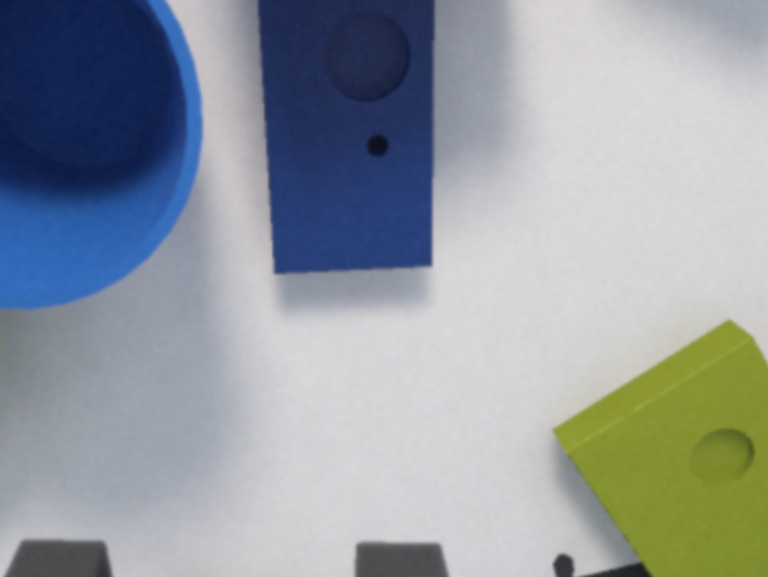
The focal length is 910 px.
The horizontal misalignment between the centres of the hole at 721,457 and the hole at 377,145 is 14.6cm.
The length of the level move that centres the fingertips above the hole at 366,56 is 5.2cm.
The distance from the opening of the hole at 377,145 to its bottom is 0.9cm.
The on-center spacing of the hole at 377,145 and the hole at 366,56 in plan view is 2.3cm.
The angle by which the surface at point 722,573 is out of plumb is 90 deg.
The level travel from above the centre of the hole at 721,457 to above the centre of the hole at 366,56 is 16.4cm.
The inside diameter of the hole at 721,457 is 2.1cm.
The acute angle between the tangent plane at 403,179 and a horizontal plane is 0 deg.
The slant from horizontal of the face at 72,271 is 81 deg.
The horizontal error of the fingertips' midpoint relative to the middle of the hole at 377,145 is 3.8cm.
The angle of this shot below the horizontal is 71 deg.
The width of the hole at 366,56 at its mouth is 2.3cm.
